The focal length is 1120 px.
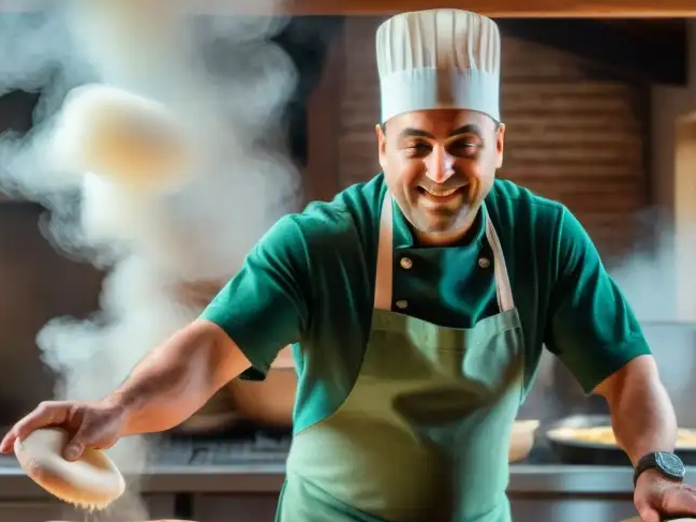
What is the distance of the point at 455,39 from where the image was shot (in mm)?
2263

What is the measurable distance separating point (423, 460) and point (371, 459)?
0.10 m

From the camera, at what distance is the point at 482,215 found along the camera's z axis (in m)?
2.31

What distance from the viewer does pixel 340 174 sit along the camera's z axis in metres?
6.59

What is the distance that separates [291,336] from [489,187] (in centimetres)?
49

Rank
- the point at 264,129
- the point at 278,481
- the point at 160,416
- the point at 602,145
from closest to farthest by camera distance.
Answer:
the point at 160,416 → the point at 278,481 → the point at 264,129 → the point at 602,145

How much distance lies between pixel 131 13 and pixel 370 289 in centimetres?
151

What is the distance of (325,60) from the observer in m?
4.82

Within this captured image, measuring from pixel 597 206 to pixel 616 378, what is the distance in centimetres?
467

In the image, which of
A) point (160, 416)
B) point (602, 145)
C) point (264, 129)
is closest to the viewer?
point (160, 416)

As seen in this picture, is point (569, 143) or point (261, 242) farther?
point (569, 143)

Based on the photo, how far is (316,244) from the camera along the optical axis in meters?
2.26

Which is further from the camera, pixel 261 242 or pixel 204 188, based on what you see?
pixel 204 188

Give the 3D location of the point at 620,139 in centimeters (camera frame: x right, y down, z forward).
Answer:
(168, -74, 688)

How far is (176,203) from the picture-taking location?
3.91 meters

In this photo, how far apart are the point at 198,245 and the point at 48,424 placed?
233cm

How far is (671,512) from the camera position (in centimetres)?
198

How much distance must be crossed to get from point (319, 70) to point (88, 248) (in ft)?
4.05

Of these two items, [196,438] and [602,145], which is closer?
[196,438]

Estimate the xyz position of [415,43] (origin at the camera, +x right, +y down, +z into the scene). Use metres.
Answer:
(0.14, -0.44, 2.26)

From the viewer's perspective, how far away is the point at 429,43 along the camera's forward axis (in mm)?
2250

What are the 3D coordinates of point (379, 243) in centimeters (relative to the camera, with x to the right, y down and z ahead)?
(6, -4, 229)

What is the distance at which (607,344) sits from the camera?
226cm
